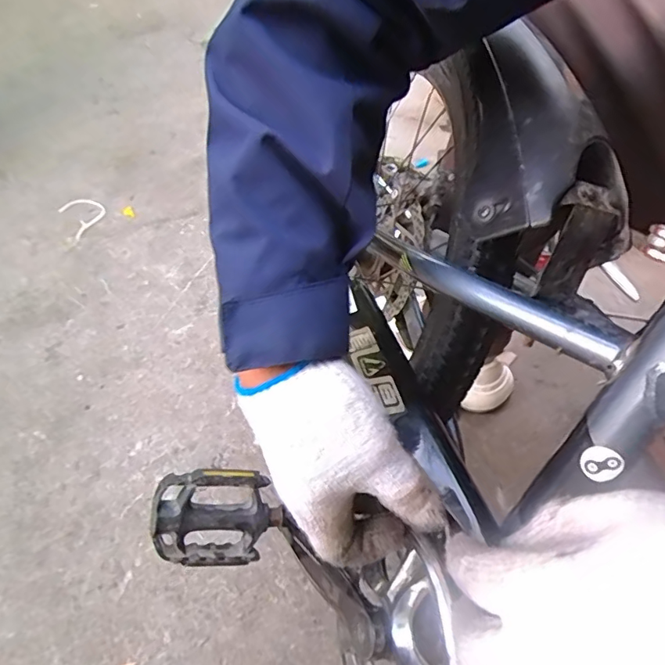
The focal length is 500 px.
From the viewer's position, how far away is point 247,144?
0.814 feet

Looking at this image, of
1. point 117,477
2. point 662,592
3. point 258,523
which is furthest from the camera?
point 117,477

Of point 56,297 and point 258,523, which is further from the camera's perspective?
point 56,297

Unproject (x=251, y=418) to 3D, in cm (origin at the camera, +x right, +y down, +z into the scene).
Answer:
(-4.3, 4.6, 26.9)

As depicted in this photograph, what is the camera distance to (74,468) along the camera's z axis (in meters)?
0.734

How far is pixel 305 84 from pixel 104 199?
1055mm

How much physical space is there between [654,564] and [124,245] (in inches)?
41.88

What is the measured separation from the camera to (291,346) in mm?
254

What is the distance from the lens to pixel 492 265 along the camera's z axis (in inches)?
13.56

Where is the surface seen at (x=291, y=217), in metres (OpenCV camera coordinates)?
(-0.021, -0.059, 0.259)

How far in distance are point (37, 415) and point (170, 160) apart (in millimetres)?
739

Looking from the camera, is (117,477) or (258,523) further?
(117,477)

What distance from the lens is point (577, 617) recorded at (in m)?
0.203

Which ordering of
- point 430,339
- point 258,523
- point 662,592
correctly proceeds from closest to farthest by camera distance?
point 662,592, point 430,339, point 258,523

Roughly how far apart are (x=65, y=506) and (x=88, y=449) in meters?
0.086

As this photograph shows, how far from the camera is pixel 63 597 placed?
2.036 ft

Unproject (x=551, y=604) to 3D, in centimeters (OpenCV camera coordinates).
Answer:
(9.2, 11.4, 20.9)

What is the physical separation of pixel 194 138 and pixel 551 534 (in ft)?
4.378

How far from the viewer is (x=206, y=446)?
73.4cm

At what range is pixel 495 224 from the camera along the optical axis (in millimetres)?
286

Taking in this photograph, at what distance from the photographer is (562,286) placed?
297 millimetres

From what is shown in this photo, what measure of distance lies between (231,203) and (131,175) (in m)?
1.100

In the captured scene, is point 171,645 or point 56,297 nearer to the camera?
point 171,645
